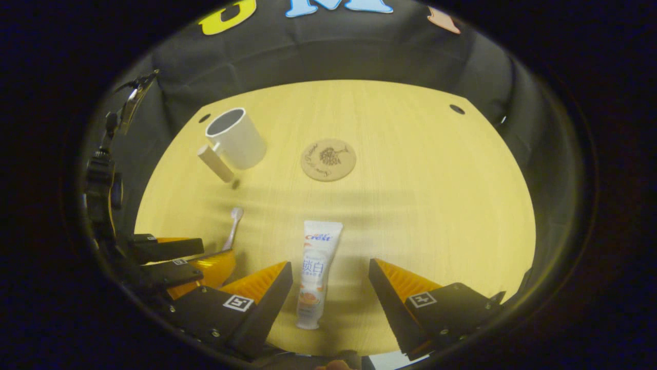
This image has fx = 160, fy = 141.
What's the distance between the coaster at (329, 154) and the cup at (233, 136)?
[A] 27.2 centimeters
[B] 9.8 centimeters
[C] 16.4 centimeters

[C] 16.4 centimeters

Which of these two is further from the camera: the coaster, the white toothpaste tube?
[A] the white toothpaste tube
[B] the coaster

[B] the coaster

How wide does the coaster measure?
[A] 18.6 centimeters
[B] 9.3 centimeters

[B] 9.3 centimeters

